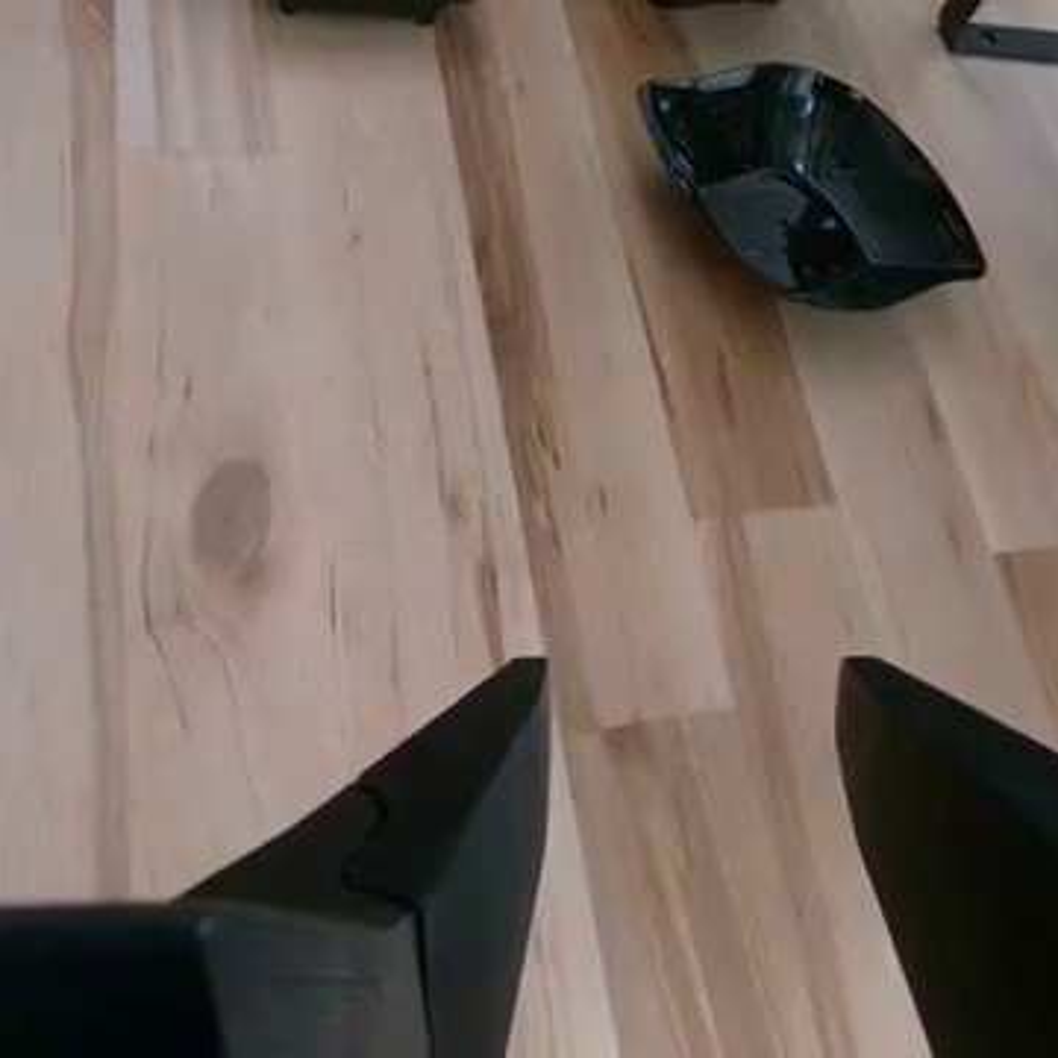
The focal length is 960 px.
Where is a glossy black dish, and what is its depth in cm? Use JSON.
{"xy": [824, 201], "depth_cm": 28.0}
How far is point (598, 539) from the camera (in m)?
0.237
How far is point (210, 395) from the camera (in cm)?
22.4
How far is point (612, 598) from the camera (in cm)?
23.1
